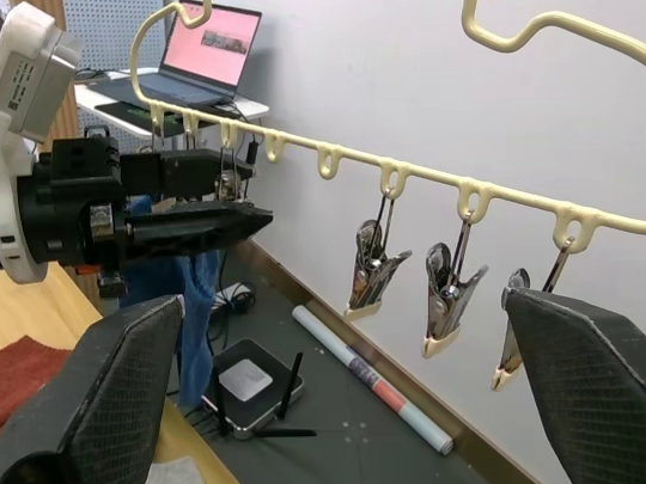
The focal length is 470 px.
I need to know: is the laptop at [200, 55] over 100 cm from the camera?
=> Yes
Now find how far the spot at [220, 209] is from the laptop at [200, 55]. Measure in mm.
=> 1197
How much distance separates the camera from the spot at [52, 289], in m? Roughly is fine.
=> 0.49
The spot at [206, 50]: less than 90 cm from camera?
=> No
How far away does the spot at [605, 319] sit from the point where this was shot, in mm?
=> 79
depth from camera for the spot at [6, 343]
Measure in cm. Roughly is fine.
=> 42
